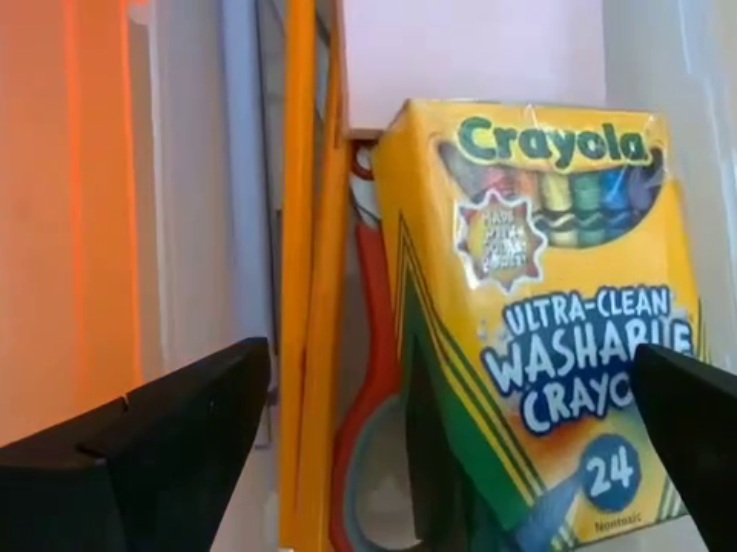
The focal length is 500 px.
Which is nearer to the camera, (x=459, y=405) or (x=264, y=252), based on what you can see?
(x=459, y=405)

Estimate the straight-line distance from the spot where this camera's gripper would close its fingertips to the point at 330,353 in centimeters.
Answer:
3.2

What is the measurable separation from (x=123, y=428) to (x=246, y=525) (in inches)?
3.14

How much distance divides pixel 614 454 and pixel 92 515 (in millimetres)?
89

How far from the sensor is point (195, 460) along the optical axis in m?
0.080

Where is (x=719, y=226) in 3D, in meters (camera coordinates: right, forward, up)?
(0.116, 0.155, 0.017)

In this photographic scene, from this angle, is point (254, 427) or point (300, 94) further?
point (300, 94)

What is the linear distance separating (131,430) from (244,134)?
0.089m

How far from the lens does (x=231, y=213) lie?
0.447ft

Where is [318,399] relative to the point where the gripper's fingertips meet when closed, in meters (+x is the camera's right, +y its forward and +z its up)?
(-0.031, 0.015, -0.010)

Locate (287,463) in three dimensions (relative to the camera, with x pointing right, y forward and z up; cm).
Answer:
(-2.0, 12.5, -4.7)

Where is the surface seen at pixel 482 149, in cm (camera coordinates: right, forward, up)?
(2.3, 9.9, 2.6)

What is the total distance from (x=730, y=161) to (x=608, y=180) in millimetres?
90

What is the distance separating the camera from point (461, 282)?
0.096 metres

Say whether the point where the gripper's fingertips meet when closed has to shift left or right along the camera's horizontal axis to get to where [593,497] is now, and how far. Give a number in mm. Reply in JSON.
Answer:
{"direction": "right", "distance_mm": 25}

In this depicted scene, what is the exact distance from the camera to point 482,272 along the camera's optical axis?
96 mm

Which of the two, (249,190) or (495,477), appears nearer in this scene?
(495,477)

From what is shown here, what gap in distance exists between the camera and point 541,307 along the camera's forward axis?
9.7cm

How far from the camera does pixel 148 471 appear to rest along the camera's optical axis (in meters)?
0.068

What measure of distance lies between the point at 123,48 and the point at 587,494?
6.24 inches

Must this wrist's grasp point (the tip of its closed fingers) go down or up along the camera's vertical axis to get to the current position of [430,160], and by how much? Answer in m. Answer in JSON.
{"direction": "up", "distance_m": 0.043}

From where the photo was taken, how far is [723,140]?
159 millimetres

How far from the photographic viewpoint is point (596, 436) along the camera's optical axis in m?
0.095

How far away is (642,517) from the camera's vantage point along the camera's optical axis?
0.310 feet

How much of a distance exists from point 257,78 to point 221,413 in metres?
0.092
